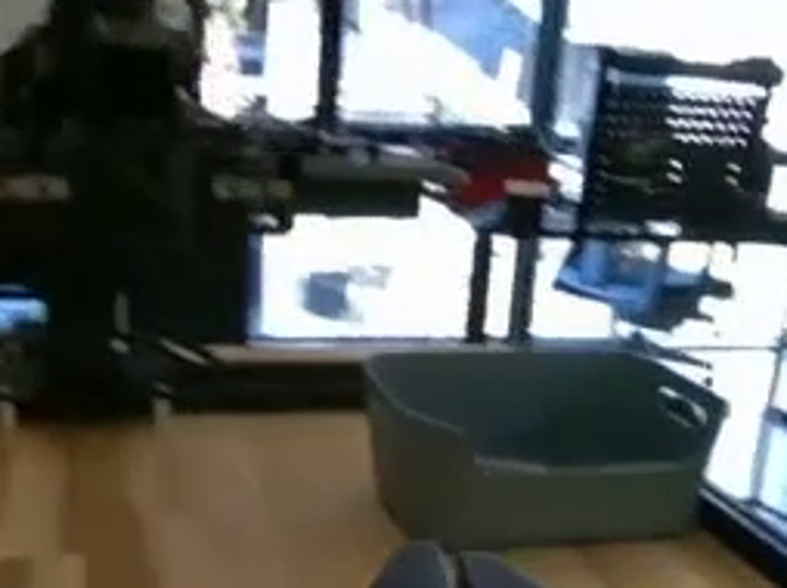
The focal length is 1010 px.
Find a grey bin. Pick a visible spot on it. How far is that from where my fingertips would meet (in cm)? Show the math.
Where the fingertips would meet: pixel (476, 585), depth ≈ 10.9 cm
Grey bin: pixel (500, 487), depth ≈ 54.2 cm
Forward = object depth - fingertip depth = 54.2 - 10.9 = 43.3 cm
Right of the fingertips ≈ 5.5 cm
Down from the fingertips ≈ 2.1 cm
Distance = sqrt(forward^2 + right^2 + down^2) = sqrt(43.3^2 + 5.5^2 + 2.1^2) = 43.7 cm
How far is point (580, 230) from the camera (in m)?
2.434
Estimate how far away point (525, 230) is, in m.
2.493
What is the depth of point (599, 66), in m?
2.268
